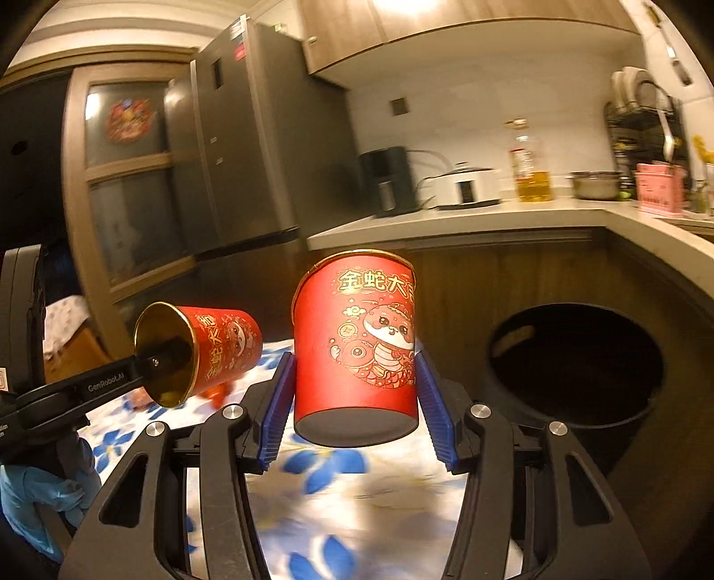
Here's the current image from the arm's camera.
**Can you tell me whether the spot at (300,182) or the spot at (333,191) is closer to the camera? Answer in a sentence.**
Of the spot at (300,182) and the spot at (333,191), the one in front from the camera's view is the spot at (300,182).

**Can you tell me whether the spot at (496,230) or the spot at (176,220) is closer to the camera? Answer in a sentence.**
Of the spot at (496,230) and the spot at (176,220), the one in front from the camera's view is the spot at (496,230).

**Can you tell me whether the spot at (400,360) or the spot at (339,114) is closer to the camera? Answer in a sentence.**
Of the spot at (400,360) and the spot at (339,114), the one in front from the camera's view is the spot at (400,360).

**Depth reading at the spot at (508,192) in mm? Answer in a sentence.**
From the lens, the spot at (508,192) is about 1069 mm away.

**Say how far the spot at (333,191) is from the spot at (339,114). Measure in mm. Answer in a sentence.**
The vector from the spot at (333,191) to the spot at (339,114) has a length of 454 mm.

